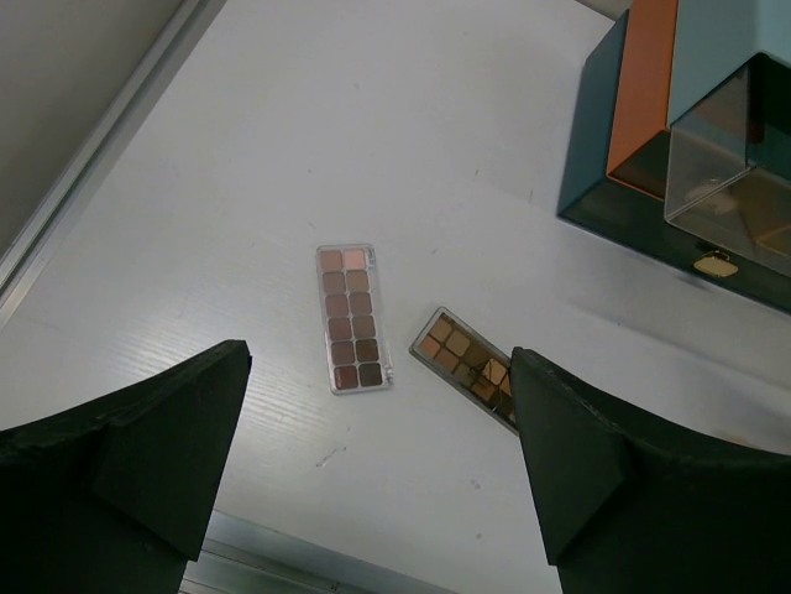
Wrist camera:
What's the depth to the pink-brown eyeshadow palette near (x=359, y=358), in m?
0.412 meters
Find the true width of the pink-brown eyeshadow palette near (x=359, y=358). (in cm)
5.0 centimeters
